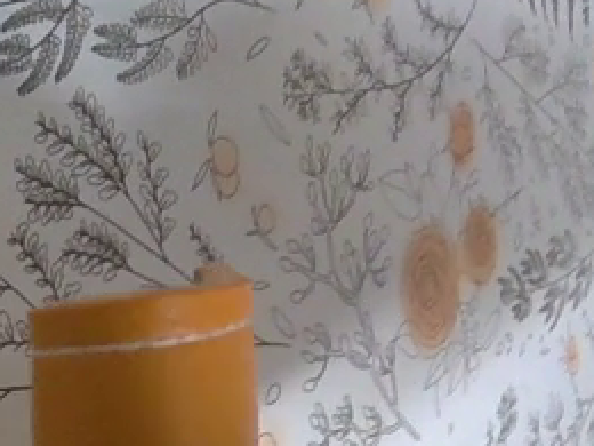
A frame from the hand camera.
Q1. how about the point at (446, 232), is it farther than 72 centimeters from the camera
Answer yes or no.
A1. no

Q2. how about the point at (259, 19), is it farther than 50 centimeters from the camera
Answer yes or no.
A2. no

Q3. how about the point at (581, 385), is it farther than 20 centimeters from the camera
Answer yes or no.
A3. yes

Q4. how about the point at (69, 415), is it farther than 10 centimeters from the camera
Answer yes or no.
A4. no

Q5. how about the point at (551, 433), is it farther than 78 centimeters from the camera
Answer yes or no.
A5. no

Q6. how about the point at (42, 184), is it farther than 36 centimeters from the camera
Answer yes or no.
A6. no

